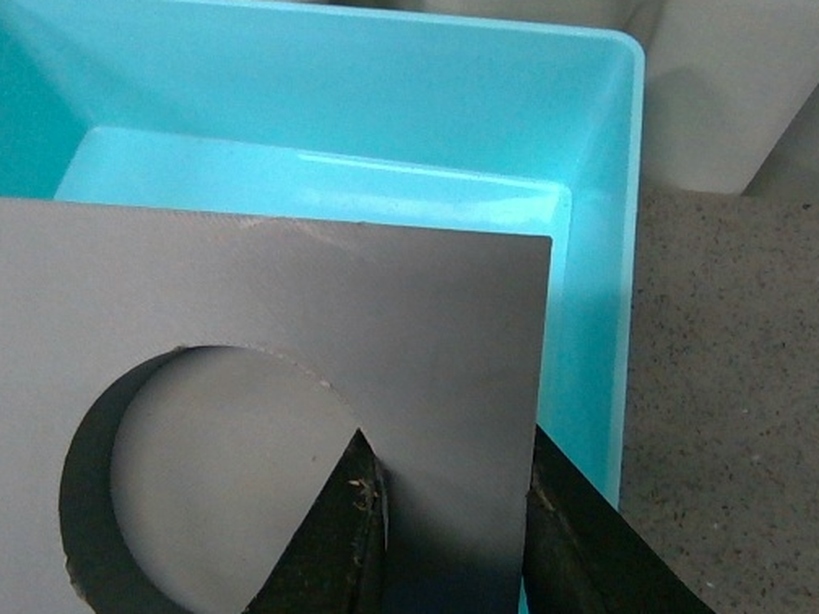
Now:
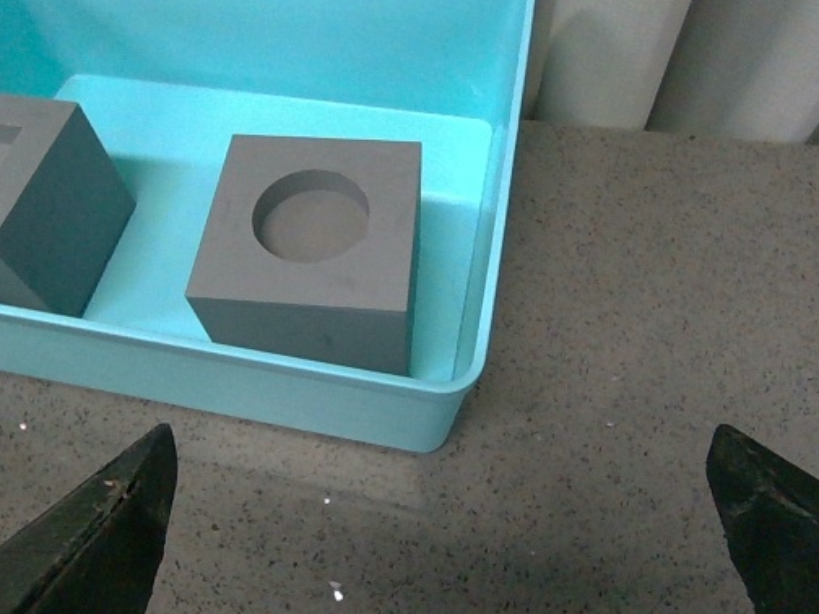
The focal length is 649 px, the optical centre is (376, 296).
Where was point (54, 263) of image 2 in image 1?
hidden
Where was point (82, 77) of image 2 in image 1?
[103, 129]
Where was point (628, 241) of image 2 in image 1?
[730, 345]
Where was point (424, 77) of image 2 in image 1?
[494, 142]
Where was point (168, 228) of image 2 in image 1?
hidden
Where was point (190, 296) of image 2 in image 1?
hidden
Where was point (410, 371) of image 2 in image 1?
hidden
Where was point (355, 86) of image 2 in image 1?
[412, 148]
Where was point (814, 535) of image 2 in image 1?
on the gripper
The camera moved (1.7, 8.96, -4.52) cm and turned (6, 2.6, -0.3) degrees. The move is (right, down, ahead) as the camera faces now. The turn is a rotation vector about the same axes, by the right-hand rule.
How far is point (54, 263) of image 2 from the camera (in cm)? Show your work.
Match in image 1: hidden, so can't triangulate
Depth ≈ 31.9 cm
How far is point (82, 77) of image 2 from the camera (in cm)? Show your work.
Match in image 1: (103, 129)
Lens distortion: small
Corrected for the turn = (103, 129) rotated by (-6, -2.6, 0.3) degrees = (75, 196)
Shift in y = 196 - 77 = 119 px
Pixels from centre = 196 - 296 = -100 px
Depth = (focal length * move down - pixels from centre * move ahead) / shift = (649 * 8.96 - (-100) * (-4.52)) / 119 = (5815.04 - 452) / 119 = 5363.04 / 119 = 45.1 cm
